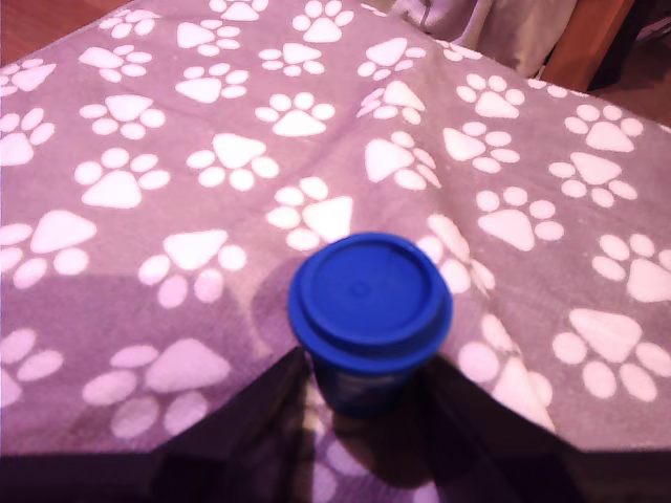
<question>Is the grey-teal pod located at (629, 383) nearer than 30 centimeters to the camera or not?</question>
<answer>I don't see any grey-teal pod in this image.</answer>
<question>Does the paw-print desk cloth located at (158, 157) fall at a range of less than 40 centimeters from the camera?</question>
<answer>yes</answer>
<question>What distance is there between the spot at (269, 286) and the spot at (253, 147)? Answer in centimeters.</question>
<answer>7.1 centimeters</answer>
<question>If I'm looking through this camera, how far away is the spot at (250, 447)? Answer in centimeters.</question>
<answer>8.1 centimeters</answer>
